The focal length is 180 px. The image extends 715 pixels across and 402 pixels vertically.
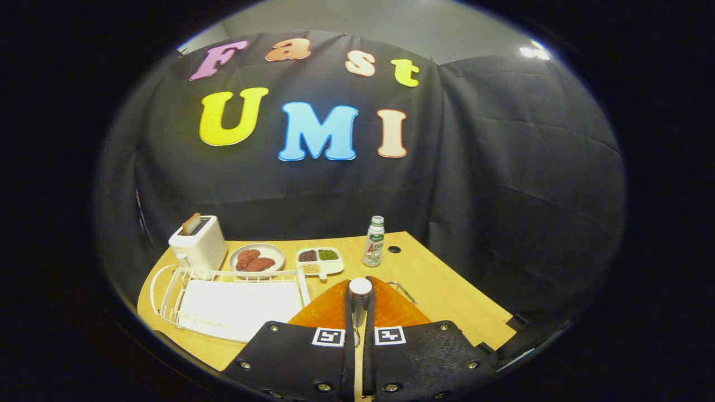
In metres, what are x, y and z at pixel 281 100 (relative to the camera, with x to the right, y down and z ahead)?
(-0.347, -0.533, 0.596)

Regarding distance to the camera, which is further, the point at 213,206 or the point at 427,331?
the point at 213,206

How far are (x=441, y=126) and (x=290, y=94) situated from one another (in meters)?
0.84

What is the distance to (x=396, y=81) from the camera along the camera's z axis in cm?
78.1

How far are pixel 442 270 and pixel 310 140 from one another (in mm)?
791

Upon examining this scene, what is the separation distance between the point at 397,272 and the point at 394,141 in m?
0.72

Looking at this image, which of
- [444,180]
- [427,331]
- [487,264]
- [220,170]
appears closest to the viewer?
[427,331]

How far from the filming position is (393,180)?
0.95 meters

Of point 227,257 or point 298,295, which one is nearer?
point 298,295

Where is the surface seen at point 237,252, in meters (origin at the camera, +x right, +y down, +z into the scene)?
(-0.438, 0.177, 0.512)

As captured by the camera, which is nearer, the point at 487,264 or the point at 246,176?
the point at 246,176

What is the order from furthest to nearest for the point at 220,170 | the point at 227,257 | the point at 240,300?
1. the point at 220,170
2. the point at 227,257
3. the point at 240,300

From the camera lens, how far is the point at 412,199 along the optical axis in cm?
104.2

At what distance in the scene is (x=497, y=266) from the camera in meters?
0.66

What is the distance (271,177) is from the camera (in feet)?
2.26

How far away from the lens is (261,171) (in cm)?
66.2

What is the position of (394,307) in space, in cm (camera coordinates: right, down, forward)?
(1.9, 6.9, 9.4)

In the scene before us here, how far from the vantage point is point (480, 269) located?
29.77 inches

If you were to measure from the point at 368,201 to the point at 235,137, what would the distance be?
72.7 cm

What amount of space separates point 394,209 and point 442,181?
339mm

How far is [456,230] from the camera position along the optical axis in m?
0.91

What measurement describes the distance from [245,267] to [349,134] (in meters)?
0.75

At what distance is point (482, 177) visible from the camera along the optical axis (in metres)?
0.76
